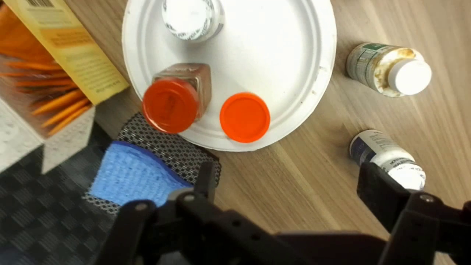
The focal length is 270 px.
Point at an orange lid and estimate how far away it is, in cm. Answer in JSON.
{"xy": [244, 117], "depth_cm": 26.8}
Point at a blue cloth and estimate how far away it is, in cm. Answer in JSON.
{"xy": [134, 177], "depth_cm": 26.2}
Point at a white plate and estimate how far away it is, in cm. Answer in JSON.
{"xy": [269, 55], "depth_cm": 29.5}
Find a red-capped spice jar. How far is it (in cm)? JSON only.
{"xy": [177, 96], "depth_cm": 20.1}
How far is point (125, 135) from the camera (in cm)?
26.9
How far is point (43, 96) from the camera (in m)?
0.250
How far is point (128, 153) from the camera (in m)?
0.255
